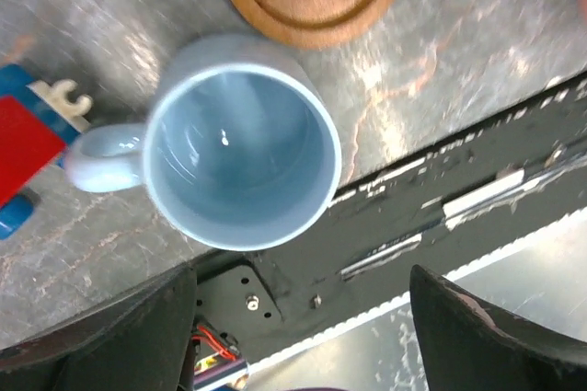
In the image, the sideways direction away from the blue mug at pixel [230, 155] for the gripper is right.
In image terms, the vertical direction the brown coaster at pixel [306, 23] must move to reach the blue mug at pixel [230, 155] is down.
